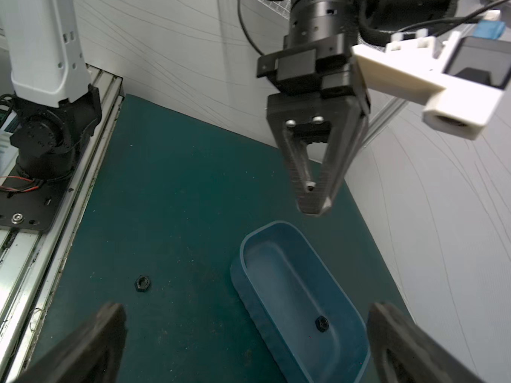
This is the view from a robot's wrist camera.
Taking the black nut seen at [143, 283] as the fixed target, in which direction, right or left, must the blue-grey storage box seen at [289, 289] travel within the frame? left
i'm wondering: would 0.13 m forward take the fingertips past the black nut? Write 1 for yes and 0 for no. 0
If the gripper moves 0.1 m straight forward, do its fingertips undershoot the position level with the blue-grey storage box seen at [289, 289]? Write 1 for yes and 0 for no. 1
